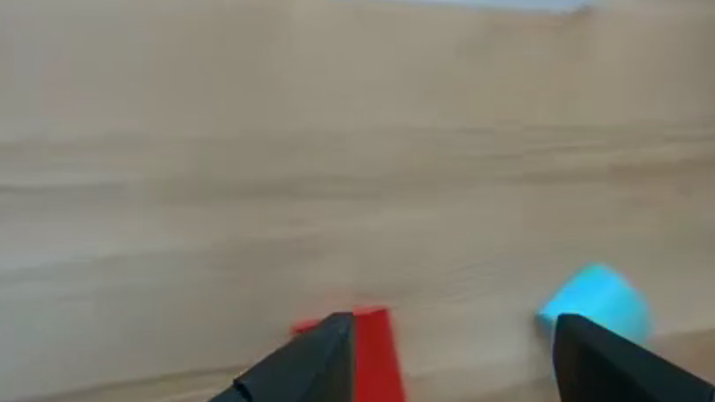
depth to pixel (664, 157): 229 mm
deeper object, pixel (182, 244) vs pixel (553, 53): pixel (553, 53)
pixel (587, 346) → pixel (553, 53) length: 165 mm
